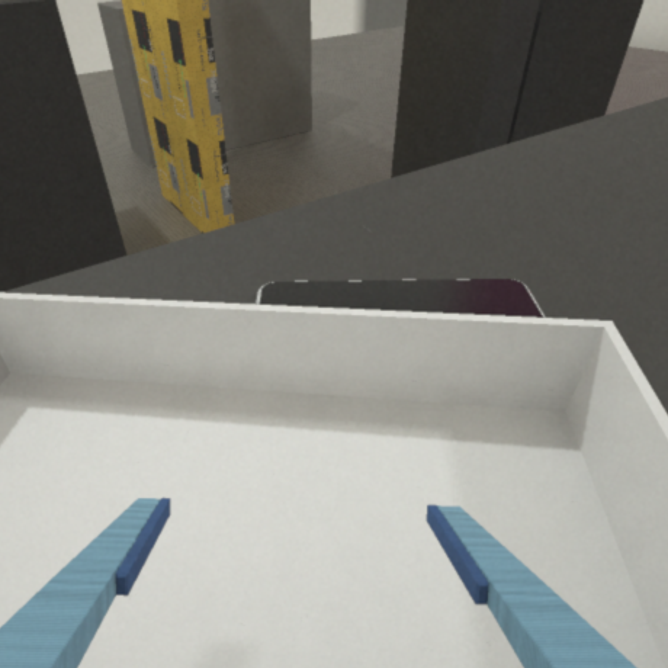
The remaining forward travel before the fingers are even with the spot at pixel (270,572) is 3.0 cm.
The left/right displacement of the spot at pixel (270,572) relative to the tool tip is 0.8 cm left.
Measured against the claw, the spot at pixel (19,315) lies left.
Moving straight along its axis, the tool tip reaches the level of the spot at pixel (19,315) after 9.3 cm.
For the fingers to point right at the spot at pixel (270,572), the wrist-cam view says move down.
